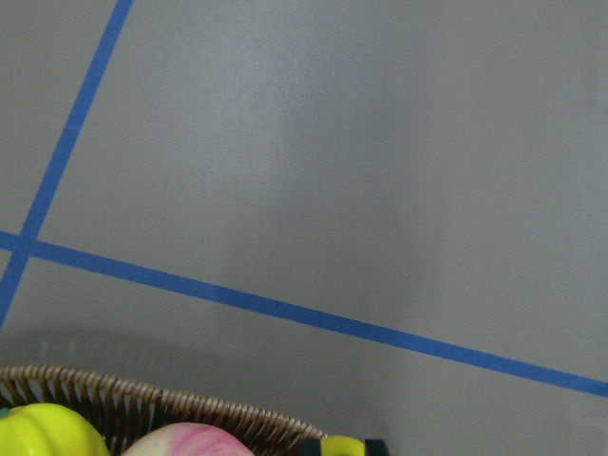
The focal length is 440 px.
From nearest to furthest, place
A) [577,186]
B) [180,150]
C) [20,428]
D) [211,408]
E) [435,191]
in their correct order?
1. [20,428]
2. [211,408]
3. [180,150]
4. [435,191]
5. [577,186]

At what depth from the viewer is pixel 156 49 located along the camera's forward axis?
304mm

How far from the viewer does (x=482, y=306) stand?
1.003ft

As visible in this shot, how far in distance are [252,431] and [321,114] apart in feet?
0.692

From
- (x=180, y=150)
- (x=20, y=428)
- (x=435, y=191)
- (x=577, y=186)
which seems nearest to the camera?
(x=20, y=428)

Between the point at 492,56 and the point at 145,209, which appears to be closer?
the point at 145,209

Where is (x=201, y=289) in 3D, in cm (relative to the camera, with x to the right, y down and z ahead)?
(-6.4, 3.9, 27.6)

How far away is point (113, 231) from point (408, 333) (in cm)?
20.1

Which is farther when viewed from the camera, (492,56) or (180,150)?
(492,56)

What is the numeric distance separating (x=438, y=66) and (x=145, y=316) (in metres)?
0.280

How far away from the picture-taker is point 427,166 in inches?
12.66

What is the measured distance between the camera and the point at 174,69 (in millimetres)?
304

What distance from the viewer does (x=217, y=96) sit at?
30.5cm

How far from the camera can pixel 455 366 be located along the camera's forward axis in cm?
29.3

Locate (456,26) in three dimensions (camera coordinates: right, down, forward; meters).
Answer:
(0.123, -0.162, 0.353)

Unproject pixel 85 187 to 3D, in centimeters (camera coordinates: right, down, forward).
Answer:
(-13.8, -2.5, 27.7)

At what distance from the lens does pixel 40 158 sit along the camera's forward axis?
0.276 metres

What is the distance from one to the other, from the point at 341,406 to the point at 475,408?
0.091 meters

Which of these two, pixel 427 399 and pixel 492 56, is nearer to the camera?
pixel 427 399

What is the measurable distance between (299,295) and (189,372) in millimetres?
82

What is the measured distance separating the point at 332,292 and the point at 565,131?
0.764 feet

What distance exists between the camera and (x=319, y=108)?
12.47 inches

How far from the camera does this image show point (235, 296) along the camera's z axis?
278 millimetres
